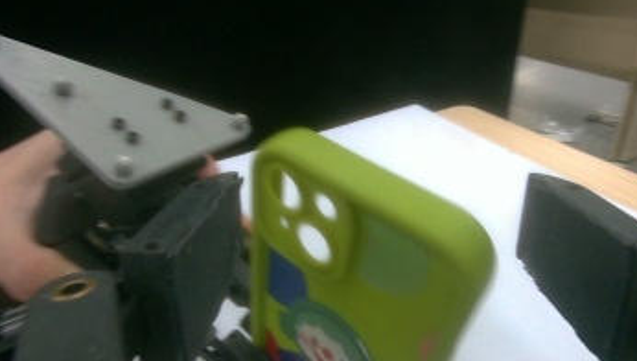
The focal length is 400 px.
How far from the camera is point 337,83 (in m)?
1.168

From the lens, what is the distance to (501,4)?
1.244m

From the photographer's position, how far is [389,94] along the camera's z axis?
51.90 inches

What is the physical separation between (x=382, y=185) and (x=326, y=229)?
0.022 m

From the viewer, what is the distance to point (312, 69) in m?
1.093

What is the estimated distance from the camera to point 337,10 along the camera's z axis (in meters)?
1.072

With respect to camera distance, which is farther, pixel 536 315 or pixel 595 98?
pixel 595 98

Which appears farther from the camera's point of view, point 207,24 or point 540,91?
point 540,91

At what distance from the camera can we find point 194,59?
2.914ft

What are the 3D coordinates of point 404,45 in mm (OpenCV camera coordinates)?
(279, -441, 1273)

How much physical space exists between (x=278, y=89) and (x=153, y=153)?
94.2 centimetres

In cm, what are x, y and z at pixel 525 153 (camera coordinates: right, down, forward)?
(25.9, -3.3, 48.3)

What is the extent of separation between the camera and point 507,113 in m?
1.394

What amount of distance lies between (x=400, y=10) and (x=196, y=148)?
121.3 cm

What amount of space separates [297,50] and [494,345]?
0.923m

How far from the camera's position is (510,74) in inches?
51.99

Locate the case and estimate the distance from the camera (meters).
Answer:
(361, 253), 0.109 meters

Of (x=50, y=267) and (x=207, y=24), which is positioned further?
(x=207, y=24)
